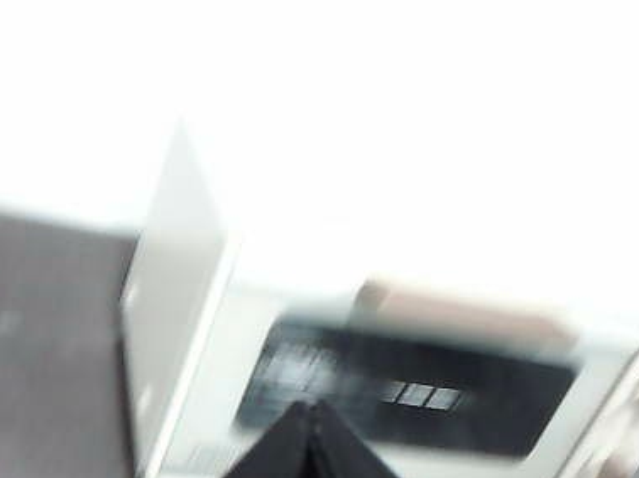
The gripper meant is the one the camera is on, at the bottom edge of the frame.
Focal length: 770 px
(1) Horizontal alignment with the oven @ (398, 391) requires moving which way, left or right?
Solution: Right
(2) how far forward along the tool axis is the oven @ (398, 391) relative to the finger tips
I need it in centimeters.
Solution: 31.0 centimeters
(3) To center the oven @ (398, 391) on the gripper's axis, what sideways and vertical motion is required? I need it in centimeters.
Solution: 5.4 centimeters right / 16.2 centimeters down
